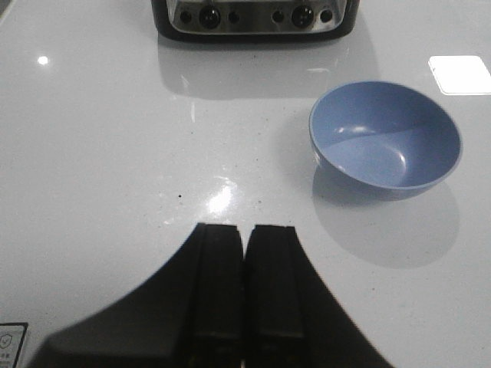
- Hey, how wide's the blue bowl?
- 13.1 centimetres
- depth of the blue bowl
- 40.0 centimetres
